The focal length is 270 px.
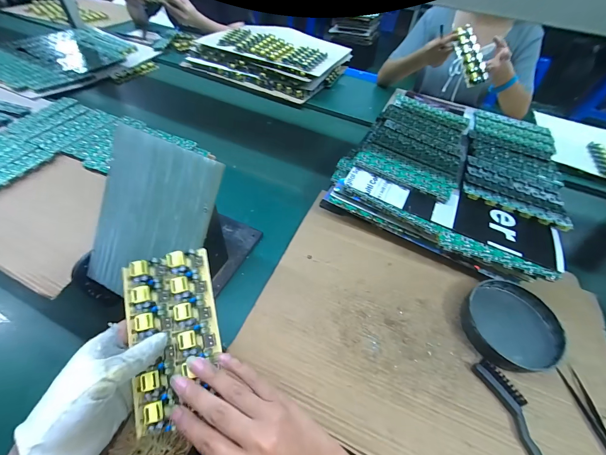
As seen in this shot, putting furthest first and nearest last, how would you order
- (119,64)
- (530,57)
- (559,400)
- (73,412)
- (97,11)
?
1. (97,11)
2. (119,64)
3. (530,57)
4. (559,400)
5. (73,412)

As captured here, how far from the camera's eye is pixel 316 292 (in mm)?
453

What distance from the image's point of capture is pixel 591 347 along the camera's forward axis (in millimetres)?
415

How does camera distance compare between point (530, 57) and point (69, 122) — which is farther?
point (530, 57)

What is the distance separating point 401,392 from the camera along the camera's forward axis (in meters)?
0.367

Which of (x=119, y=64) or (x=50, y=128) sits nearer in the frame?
(x=50, y=128)

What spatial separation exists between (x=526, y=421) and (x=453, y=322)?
14.0cm

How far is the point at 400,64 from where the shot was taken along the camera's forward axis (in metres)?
0.914

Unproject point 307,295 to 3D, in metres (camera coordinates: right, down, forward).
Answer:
(0.007, 0.112, 0.450)

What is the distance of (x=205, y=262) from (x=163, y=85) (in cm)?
85.1

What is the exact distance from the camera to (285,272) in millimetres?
473

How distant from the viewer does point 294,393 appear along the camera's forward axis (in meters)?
0.359

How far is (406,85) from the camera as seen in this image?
3.559 feet

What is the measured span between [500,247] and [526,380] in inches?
7.63

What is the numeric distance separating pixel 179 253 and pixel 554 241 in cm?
57.1

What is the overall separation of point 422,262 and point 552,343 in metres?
0.206

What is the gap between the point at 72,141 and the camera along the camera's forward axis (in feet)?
2.161

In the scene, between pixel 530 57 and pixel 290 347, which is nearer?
pixel 290 347

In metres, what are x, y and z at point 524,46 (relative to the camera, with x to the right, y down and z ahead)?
(0.694, -0.564, 0.853)

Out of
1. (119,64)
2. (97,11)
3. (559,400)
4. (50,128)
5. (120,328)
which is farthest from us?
(97,11)

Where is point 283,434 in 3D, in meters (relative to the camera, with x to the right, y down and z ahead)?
(-0.018, 0.200, 0.263)

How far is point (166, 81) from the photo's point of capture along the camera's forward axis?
0.927 metres

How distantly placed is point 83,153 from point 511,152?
0.968 m
